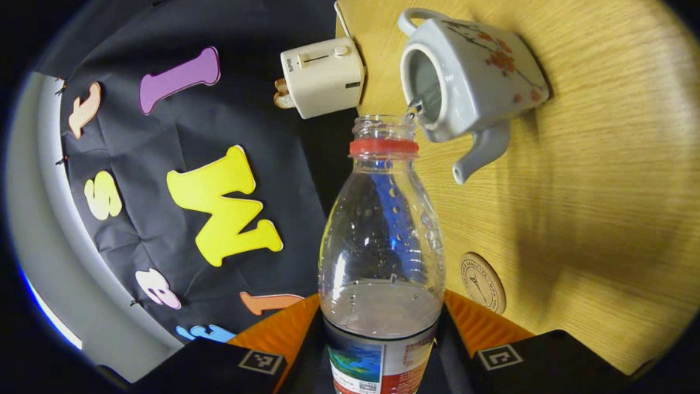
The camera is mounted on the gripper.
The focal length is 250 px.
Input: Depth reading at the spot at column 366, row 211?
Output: 10.1 centimeters
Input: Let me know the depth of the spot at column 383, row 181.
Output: 10.1 centimeters
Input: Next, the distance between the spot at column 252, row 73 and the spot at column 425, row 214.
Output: 63.6 centimeters
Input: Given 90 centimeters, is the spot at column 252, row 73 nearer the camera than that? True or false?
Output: True
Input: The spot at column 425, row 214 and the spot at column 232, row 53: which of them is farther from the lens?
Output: The spot at column 232, row 53
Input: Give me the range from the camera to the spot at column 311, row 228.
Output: 64.1 centimeters
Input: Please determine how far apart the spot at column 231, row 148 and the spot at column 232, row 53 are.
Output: 29.6 centimeters
